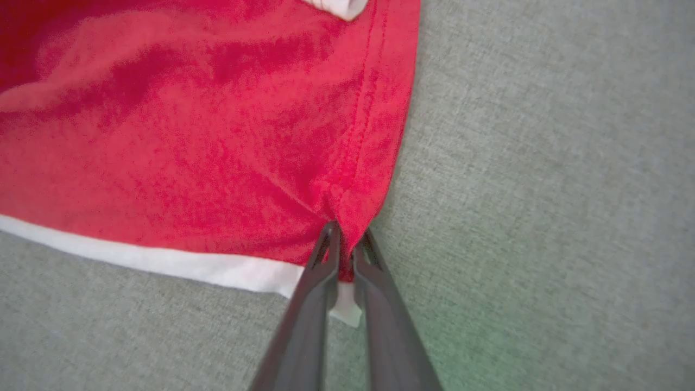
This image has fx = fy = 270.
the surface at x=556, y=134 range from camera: 91 mm
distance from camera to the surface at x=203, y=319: 95 mm
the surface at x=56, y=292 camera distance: 102 mm
